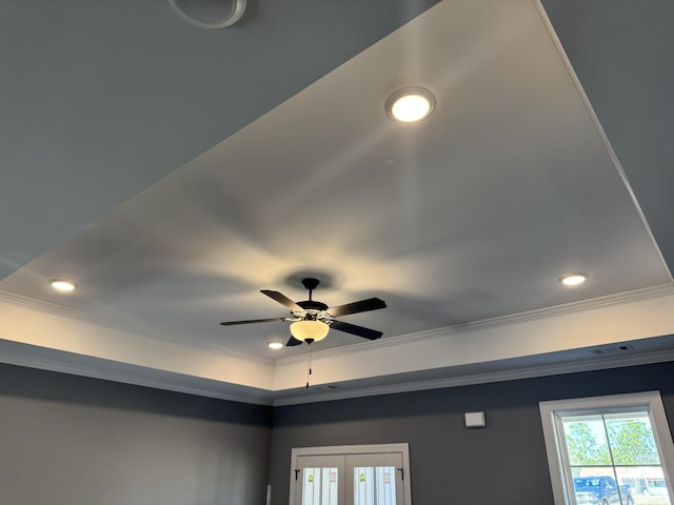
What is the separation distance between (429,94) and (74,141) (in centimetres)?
122

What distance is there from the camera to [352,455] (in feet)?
17.5

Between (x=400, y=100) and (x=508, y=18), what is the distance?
441 millimetres

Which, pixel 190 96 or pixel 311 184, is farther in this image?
pixel 311 184

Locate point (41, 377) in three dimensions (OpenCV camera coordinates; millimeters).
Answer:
(-2640, 1115, 4266)

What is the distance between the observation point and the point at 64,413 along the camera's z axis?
4328mm

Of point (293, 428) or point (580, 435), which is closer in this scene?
point (580, 435)

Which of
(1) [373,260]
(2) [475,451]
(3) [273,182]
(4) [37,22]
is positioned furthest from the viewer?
(2) [475,451]

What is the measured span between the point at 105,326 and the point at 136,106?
3.30 metres

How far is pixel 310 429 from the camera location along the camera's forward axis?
229 inches

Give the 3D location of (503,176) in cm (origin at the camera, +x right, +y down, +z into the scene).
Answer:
(77, -35, 220)

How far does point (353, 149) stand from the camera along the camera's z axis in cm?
203

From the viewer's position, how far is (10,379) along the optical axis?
4082 millimetres

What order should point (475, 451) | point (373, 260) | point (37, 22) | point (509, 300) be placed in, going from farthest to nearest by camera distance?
point (475, 451) → point (509, 300) → point (373, 260) → point (37, 22)

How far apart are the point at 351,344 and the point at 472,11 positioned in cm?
391

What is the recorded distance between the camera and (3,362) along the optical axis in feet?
13.3

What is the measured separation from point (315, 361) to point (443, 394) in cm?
142

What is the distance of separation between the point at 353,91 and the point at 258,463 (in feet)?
17.4

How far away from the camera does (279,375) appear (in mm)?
5598

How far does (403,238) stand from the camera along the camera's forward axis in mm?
2785

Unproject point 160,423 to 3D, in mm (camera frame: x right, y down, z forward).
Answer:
(-1855, 1799, 5020)

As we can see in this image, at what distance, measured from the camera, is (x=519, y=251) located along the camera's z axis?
2932 millimetres

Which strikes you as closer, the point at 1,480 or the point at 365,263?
the point at 365,263
